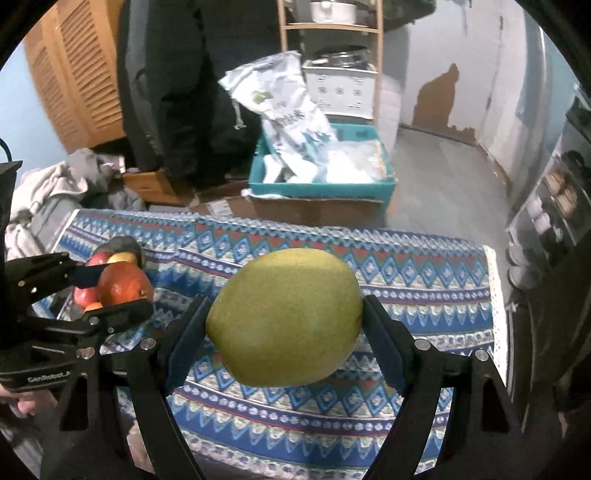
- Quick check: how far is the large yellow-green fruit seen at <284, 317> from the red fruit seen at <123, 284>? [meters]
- 0.117 meters.
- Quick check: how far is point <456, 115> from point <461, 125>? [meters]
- 0.099 meters.
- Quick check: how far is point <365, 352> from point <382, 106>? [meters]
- 0.994 meters.
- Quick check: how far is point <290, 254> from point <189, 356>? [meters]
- 0.063 meters.
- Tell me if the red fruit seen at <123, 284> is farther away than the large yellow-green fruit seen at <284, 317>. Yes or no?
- Yes.
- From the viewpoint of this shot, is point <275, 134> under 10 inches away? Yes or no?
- No.
